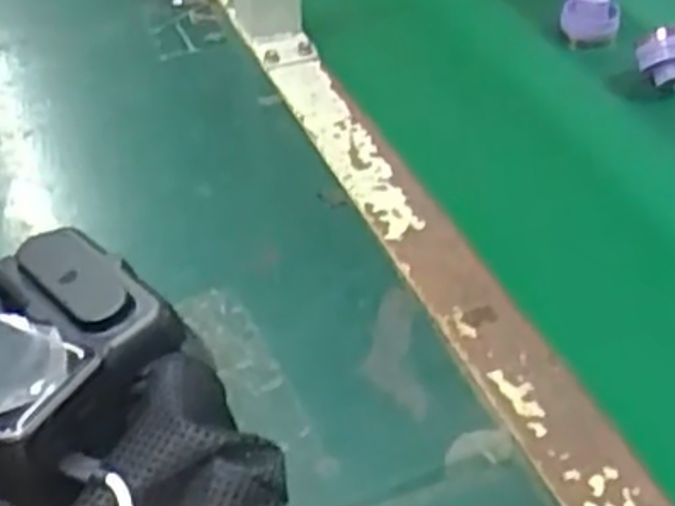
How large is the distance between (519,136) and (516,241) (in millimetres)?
89

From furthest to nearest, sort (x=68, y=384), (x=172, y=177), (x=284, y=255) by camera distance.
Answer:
(x=172, y=177), (x=284, y=255), (x=68, y=384)

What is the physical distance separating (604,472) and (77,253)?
0.251 metres

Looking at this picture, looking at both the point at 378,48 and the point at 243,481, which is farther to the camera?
the point at 378,48

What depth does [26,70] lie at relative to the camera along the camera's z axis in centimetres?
65.2

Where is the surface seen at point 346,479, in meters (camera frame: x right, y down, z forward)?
(0.003, 0.096, 0.423)

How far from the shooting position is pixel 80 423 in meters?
0.391

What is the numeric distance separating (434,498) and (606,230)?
0.244 m

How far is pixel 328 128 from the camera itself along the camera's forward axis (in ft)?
2.011

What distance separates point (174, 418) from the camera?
38.4 cm

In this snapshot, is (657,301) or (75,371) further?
(657,301)

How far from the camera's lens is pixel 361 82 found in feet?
2.307

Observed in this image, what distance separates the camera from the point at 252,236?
53.3 centimetres

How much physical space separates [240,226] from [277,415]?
131mm

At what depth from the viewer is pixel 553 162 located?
64.2 centimetres

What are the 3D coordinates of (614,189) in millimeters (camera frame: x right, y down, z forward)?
(168, -39, 614)

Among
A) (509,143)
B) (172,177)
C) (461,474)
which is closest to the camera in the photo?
(461,474)

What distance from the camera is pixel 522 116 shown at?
676mm

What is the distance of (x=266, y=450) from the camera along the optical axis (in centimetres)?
38.5

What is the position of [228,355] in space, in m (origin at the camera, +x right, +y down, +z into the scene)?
(-0.051, 0.048, 0.471)

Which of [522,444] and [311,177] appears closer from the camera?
[522,444]

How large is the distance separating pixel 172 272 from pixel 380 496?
17.0cm

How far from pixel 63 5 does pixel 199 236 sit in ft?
0.904
